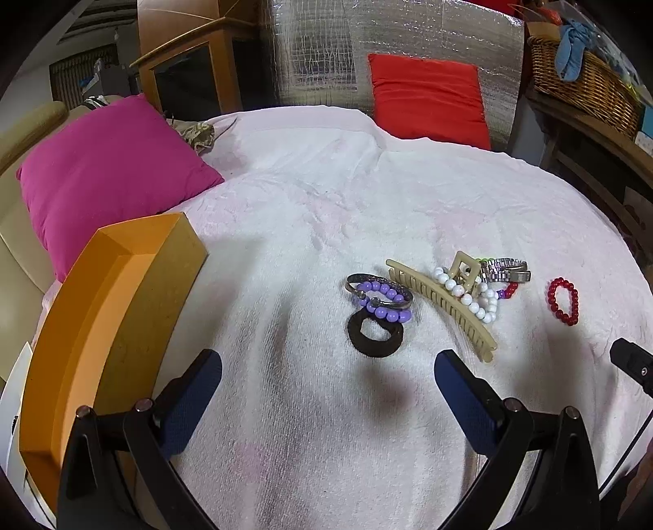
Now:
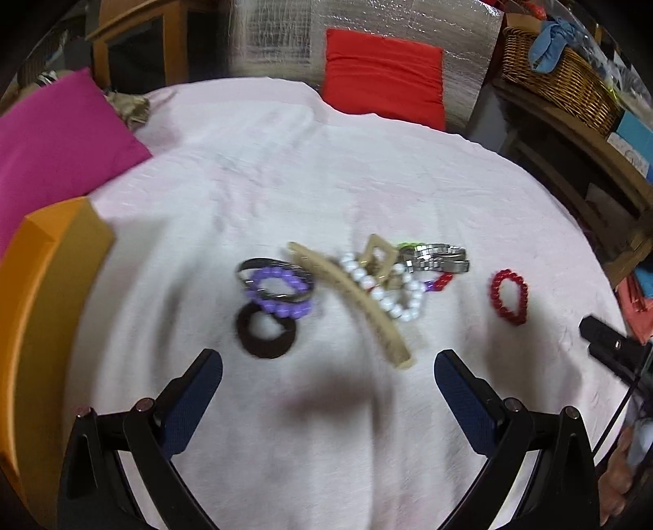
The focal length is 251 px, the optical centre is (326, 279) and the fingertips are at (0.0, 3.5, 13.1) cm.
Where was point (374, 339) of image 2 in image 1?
[465, 339]
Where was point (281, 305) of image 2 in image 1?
[389, 311]
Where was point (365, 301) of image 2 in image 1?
[458, 306]
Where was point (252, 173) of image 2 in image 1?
[336, 198]
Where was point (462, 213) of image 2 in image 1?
[519, 229]
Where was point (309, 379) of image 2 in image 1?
[414, 373]
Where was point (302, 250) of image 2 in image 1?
[399, 266]
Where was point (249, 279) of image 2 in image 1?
[360, 290]
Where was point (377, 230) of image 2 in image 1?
[456, 248]
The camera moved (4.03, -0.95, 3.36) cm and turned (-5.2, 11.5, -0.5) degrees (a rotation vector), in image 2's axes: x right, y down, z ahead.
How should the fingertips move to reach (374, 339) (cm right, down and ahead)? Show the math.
Match in image 1: (465, 339)
Lens distortion: too large to triangulate
Depth ≈ 17.2 cm
Right of the camera ≈ 3.4 cm
Down from the camera ≈ 4.3 cm
From the fingertips = (right, down, depth) - fingertips = (3.4, 4.3, 17.2) - (0.0, 3.5, 13.1) = (3.4, 0.8, 4.1) cm
Would the fingertips close on that exact spot? no
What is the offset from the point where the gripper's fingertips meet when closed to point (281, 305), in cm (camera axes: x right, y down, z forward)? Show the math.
Match in image 1: (389, 311)
Lens distortion: small
With the camera's turn undone = (389, 311) rotated by (5.2, -11.5, 0.5) degrees = (337, 288)
Disparity in x = 337 - 281 = 56 px
Pixels from centre = 337 - 326 = 11 px
Depth = (focal length × move right - pixels from centre × move ahead) / disparity = (251 × 4.03 - 11 × 3.36) / 56 = (1011.53 - 36.96) / 56 = 974.57 / 56 = 17.4 cm
Right of the camera = (x - centre x) × depth / focal length = (281 - 326) × 17.4 / 251 = -3.1 cm
Down from the camera = (y - centre y) × depth / focal length = (305 - 279) × 17.4 / 251 = 1.8 cm
From the fingertips = (right, down, depth) - fingertips = (-3.1, 1.8, 17.4) - (0.0, 3.5, 13.1) = (-3.1, -1.7, 4.3) cm
Would the fingertips close on that exact spot? no
